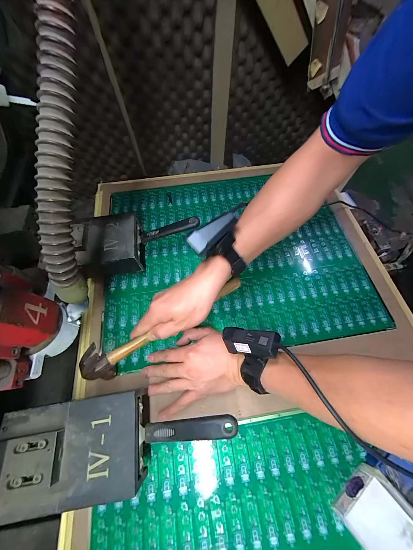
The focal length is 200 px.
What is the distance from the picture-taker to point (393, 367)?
0.187 meters

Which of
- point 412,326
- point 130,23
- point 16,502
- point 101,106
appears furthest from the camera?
point 101,106

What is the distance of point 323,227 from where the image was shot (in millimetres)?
474

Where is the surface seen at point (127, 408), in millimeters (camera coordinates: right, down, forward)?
(-102, 171, 255)

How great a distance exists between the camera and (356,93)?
219 mm

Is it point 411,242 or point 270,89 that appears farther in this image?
point 270,89

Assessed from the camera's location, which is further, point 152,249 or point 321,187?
point 152,249

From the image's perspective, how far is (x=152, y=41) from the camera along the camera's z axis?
1.592 feet

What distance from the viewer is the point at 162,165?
784 mm

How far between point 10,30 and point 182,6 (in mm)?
427

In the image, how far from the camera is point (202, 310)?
28.1 centimetres

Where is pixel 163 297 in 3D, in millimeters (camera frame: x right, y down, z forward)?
(-62, 32, 284)

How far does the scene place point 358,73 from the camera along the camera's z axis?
218 mm

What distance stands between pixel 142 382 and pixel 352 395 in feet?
0.982

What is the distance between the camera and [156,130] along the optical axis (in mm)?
675

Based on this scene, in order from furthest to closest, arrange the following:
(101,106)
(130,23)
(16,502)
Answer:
(101,106) > (130,23) > (16,502)

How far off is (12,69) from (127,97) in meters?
0.373

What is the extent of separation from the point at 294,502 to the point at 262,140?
37.80 inches

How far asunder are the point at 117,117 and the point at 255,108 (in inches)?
17.61

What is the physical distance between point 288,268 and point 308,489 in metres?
0.355

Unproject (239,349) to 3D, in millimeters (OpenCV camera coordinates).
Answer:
(46, 104, 276)

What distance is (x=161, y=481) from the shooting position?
0.939 ft

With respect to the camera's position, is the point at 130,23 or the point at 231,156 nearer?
the point at 130,23
